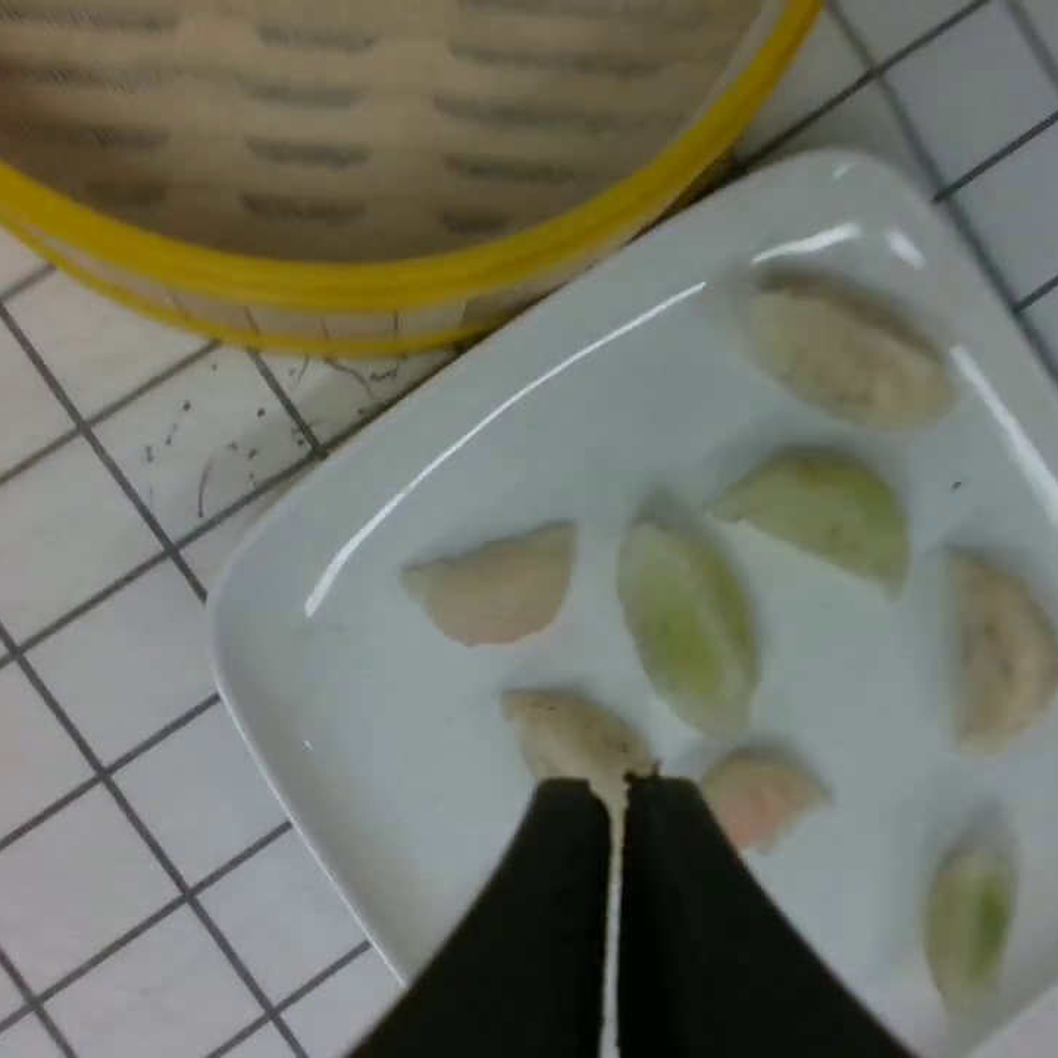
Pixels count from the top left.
1. Is the basket at pixel (321, 174)'s pixel x-coordinate greater than half the image width?
No
2. If you cut the photo in half but wanted to keep the part of the basket at pixel (321, 174), which half would you throw away, left or right?
Right
